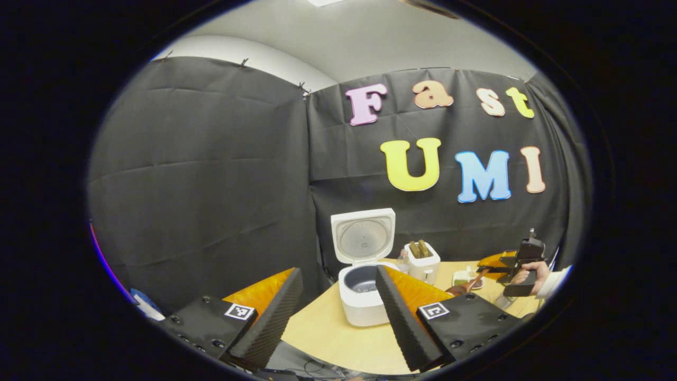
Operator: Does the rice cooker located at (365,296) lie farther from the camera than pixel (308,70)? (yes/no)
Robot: No
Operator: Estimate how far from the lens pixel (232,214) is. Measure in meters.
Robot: Depth: 0.691m.
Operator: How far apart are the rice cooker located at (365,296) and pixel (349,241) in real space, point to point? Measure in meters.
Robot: Around 0.282m.
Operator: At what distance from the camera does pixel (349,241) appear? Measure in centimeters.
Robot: It's about 66.9cm away.
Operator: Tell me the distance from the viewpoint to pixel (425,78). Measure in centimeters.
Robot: The depth is 75.7cm.
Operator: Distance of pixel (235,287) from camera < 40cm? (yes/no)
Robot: No
